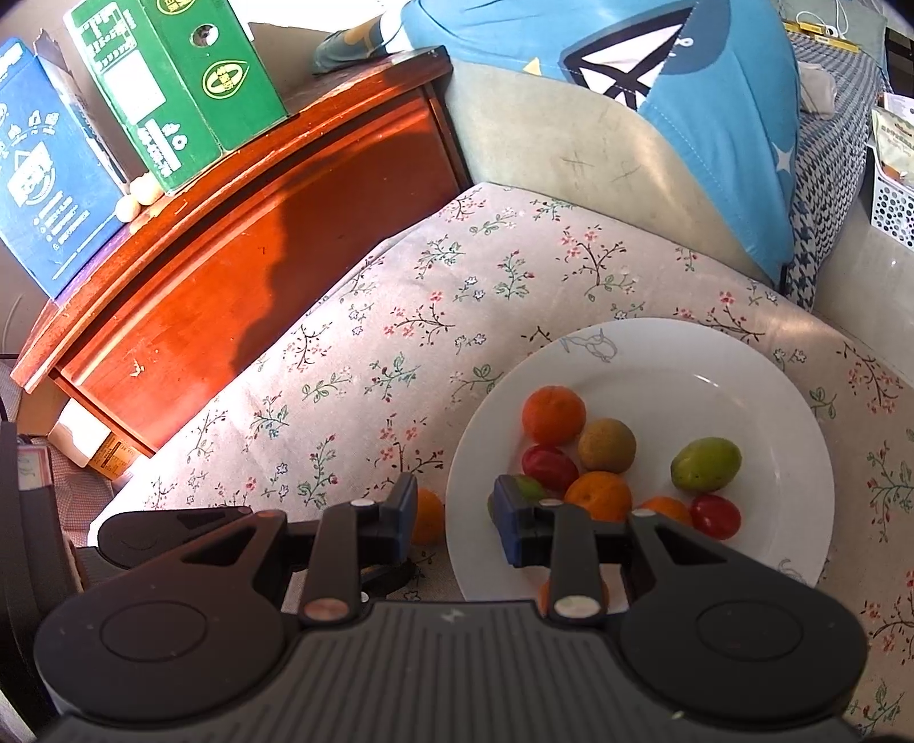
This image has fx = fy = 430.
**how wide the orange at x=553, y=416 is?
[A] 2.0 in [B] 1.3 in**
[B]

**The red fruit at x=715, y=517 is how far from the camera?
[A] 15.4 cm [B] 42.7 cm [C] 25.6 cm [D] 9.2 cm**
[A]

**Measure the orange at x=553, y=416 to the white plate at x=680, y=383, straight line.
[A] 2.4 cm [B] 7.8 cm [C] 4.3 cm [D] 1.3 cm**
[B]

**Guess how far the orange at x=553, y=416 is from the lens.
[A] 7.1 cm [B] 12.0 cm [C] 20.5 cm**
[C]

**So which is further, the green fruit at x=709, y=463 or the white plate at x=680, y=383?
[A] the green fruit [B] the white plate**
[B]

